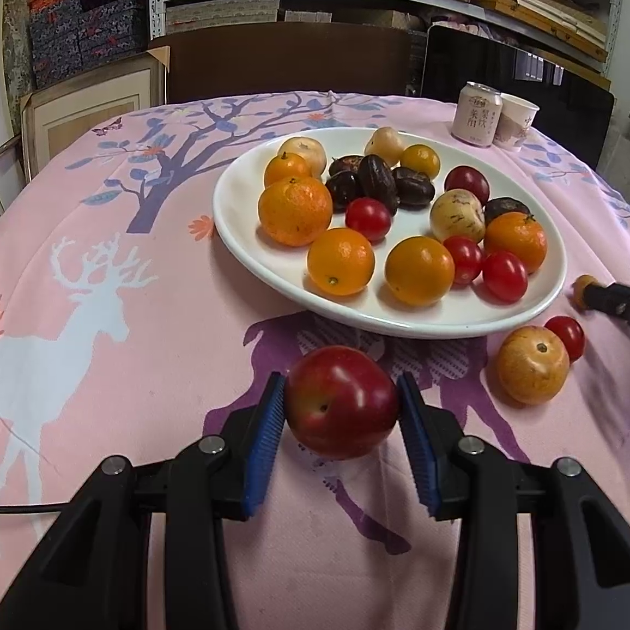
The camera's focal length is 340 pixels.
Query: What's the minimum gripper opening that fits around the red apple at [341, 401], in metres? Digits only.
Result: 0.04
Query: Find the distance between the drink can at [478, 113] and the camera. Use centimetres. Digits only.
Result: 39
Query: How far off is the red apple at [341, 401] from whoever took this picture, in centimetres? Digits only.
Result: 10
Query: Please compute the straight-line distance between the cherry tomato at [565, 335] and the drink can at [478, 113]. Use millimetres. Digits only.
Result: 371
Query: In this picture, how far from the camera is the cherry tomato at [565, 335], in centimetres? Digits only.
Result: 16
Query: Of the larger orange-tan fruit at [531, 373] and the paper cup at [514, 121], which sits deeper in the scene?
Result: paper cup
